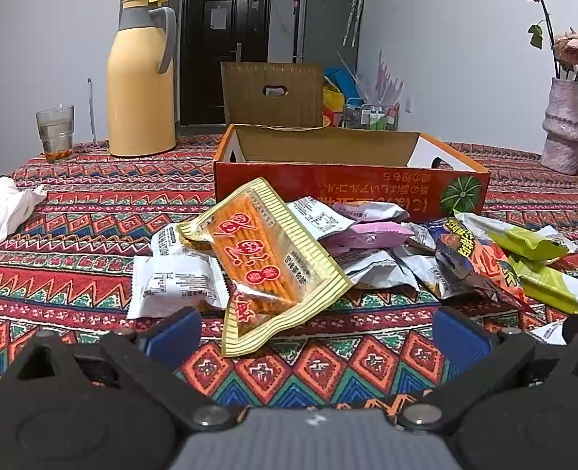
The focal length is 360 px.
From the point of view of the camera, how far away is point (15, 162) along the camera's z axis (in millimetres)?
2522

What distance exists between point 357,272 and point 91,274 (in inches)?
9.25

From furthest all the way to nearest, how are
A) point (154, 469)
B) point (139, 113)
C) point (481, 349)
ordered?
point (139, 113), point (481, 349), point (154, 469)

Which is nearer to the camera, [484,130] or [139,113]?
[139,113]

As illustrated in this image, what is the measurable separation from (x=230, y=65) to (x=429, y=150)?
35.60 inches

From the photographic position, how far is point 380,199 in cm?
39.2

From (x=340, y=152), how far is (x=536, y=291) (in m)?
0.40

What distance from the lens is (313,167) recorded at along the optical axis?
0.37m

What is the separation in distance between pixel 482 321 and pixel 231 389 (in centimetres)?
19.4

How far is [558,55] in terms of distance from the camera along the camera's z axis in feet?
1.84

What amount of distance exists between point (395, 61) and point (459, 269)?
2.26m

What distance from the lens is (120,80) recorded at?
22.54 inches

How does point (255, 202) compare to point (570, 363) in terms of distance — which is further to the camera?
point (255, 202)

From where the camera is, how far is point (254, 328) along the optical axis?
234mm

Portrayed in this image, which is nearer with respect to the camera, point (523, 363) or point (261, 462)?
point (261, 462)

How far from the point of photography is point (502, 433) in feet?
0.15

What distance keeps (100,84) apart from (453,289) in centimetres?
291.6

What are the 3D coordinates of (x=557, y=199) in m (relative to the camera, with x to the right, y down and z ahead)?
(0.488, -0.061, 0.529)

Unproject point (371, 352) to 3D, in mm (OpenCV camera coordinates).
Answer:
(54, 79, 230)

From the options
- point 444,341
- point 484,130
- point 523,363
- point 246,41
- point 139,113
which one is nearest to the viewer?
point 523,363

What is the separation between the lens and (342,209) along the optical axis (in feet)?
1.12

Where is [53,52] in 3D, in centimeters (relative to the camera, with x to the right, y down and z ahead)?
(-191.9, -141.3, 217.3)

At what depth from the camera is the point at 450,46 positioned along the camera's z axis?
1443 millimetres
